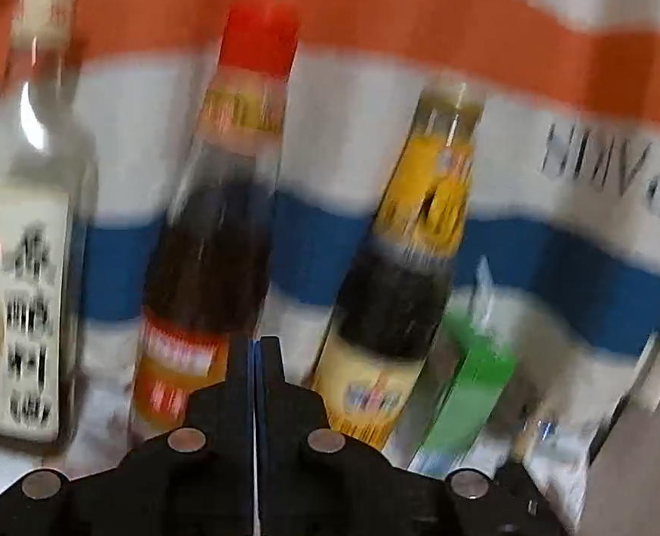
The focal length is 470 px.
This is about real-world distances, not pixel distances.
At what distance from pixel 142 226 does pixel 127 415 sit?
139mm

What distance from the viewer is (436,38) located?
0.217 m

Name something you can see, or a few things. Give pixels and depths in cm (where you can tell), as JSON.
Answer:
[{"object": "clear bottle", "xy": [16, 268]}, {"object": "small green drink carton", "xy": [468, 388], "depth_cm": 28.6}, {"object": "yellow-labelled bottle", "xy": [406, 268], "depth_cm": 23.6}]

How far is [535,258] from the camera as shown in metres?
0.326

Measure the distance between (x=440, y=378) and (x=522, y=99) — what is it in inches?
7.48

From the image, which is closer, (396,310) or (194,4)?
(194,4)

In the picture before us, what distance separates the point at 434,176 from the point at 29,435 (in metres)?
0.255

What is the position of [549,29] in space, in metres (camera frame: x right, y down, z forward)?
(0.153, -0.150, 0.253)

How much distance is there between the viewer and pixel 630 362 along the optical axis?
26.4cm

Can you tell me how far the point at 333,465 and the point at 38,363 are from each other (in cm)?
18.0

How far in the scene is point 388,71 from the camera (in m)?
0.216

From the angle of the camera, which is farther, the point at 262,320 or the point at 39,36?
the point at 262,320

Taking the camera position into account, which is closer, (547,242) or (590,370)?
(590,370)

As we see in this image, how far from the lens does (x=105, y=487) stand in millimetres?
64

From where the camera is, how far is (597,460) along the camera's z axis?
377 mm

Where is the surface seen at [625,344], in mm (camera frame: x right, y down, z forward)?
(197, 53, 258)

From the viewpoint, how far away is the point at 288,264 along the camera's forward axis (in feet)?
0.850

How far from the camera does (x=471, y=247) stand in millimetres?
310
